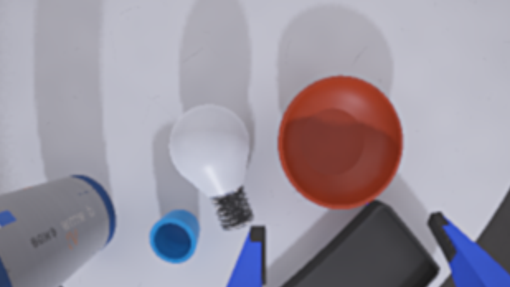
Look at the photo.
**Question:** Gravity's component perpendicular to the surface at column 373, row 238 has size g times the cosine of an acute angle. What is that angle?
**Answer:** ~0 deg.

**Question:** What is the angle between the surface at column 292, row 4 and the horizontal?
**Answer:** ~0 deg.

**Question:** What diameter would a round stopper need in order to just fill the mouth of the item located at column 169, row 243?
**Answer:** ~2.8 cm.

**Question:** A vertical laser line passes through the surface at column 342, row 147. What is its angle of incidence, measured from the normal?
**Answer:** ~0 deg.

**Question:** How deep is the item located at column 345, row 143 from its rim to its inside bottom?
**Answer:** ~2.8 cm.

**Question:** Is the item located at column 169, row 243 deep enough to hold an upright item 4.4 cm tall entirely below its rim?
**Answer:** No.

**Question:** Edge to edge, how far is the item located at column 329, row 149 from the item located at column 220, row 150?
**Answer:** ~1.9 cm.

